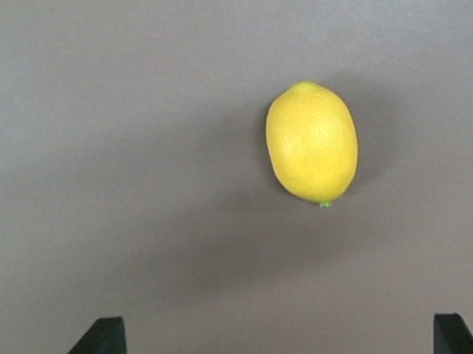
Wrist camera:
Before I do anything, I need to know how wide the lemon is. Roughly is fine. Don't use digits.
=> six centimetres
How far into the scene is the lemon, counting from the camera? Roughly is fine. Don't use digits.
=> thirty-six centimetres
